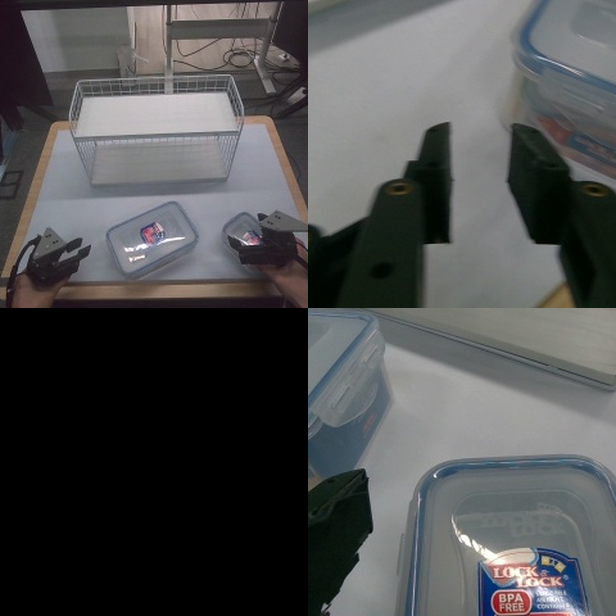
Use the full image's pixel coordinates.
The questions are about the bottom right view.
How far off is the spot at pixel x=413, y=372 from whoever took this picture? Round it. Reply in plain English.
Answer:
The spot at pixel x=413, y=372 sits about 27 centimeters away.
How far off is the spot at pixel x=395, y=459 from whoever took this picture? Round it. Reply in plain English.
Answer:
The spot at pixel x=395, y=459 sits about 20 centimeters away.
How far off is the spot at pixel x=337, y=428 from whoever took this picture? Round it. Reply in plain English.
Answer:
The spot at pixel x=337, y=428 sits about 18 centimeters away.
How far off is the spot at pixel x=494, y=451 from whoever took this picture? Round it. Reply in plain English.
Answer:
The spot at pixel x=494, y=451 sits about 20 centimeters away.
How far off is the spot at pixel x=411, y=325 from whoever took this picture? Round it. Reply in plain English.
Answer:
The spot at pixel x=411, y=325 sits about 32 centimeters away.
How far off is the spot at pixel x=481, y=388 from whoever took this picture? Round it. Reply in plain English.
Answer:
The spot at pixel x=481, y=388 sits about 25 centimeters away.
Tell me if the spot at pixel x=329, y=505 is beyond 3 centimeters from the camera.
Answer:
Yes
